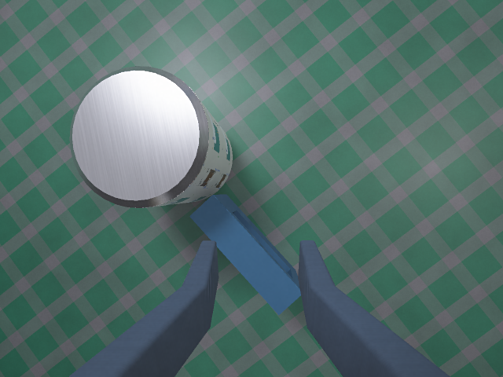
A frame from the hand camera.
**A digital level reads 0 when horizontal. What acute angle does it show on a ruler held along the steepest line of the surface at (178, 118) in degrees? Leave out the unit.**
0

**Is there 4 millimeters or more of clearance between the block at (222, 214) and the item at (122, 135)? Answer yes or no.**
Yes.

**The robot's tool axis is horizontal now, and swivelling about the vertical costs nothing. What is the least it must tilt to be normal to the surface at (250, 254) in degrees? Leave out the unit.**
90

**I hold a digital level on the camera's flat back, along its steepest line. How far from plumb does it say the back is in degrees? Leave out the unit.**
86

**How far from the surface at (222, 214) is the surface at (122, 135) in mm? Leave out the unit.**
79

